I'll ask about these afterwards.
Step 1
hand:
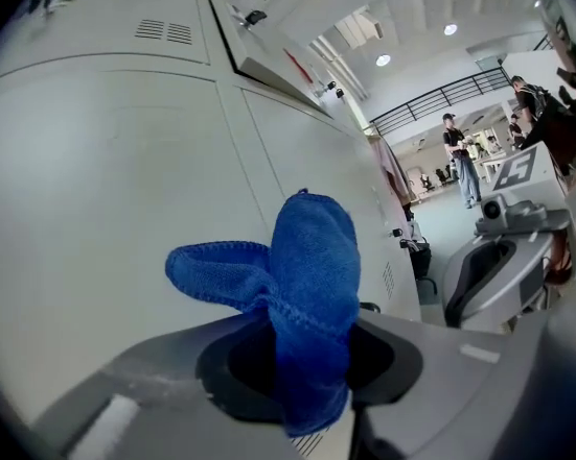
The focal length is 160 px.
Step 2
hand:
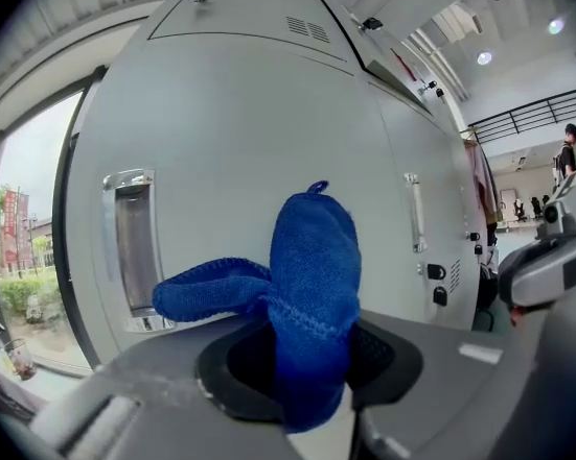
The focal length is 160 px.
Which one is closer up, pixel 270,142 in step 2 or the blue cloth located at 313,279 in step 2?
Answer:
blue cloth located at 313,279 in step 2
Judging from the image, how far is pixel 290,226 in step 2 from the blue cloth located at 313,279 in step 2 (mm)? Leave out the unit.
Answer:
36
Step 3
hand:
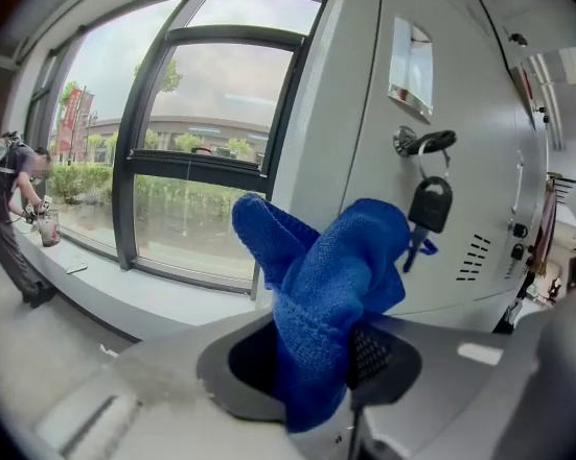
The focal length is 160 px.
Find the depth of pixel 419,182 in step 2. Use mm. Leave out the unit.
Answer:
183
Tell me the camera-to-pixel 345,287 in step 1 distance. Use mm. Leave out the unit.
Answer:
72
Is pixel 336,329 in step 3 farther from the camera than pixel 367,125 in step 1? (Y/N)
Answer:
N
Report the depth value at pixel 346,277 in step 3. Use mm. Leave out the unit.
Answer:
75
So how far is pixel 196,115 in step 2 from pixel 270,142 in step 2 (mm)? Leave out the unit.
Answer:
64
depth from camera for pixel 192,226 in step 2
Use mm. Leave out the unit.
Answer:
98
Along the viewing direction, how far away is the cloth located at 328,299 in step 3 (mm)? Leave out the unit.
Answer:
73
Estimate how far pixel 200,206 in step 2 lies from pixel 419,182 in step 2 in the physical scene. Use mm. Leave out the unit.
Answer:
271
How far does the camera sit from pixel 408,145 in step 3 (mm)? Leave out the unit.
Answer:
82
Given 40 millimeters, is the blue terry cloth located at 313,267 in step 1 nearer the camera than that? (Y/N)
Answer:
N
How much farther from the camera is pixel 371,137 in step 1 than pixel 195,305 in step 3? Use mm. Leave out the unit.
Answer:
318
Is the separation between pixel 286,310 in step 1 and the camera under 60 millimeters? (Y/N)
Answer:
N
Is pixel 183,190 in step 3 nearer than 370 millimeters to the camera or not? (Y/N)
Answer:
N
